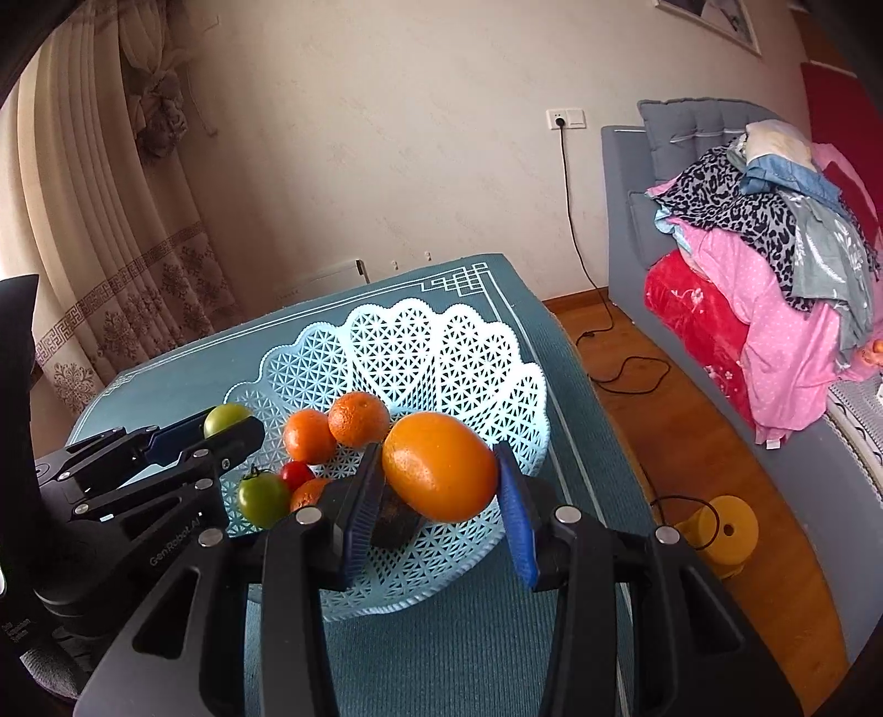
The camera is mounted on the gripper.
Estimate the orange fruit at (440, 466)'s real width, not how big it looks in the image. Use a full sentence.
The estimated width of the orange fruit at (440, 466) is 4.1 cm.

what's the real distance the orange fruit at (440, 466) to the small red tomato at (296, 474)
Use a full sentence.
The small red tomato at (296, 474) lies at a distance from the orange fruit at (440, 466) of about 13.2 cm.

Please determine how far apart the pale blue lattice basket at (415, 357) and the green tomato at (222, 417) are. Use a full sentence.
As the crow flies, the pale blue lattice basket at (415, 357) to the green tomato at (222, 417) is 14.5 cm.

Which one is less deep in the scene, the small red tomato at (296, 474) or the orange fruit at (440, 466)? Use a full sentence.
The nearer to the camera, of the small red tomato at (296, 474) and the orange fruit at (440, 466), is the orange fruit.

